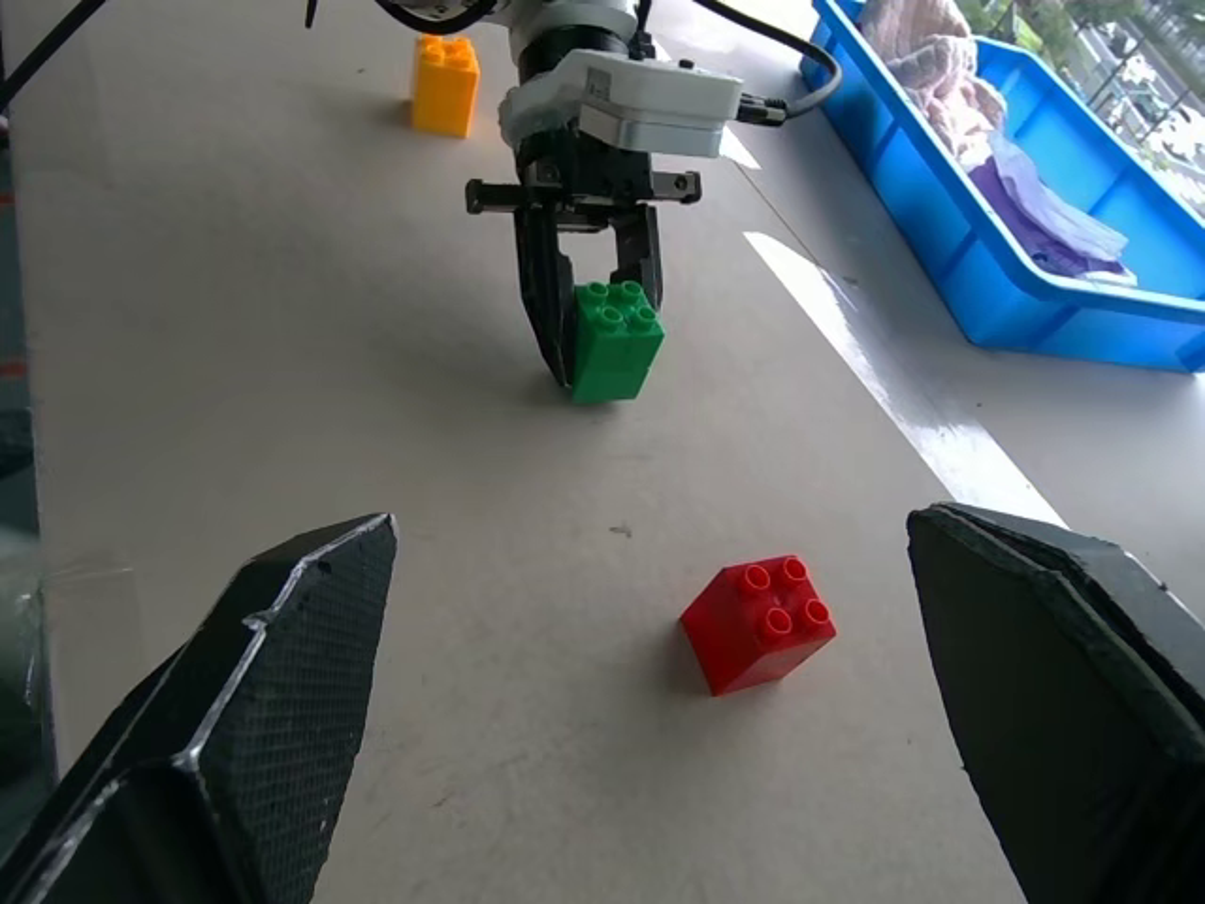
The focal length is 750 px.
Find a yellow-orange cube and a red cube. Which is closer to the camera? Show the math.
Yellow-orange cube: at (445, 85), depth ≈ 36.4 cm
Red cube: at (755, 620), depth ≈ 22.6 cm
Compare the depths: 22.6 < 36.4
Closer to the camera: red cube
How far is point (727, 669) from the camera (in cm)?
23.6
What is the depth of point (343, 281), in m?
0.31
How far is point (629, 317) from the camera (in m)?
0.28
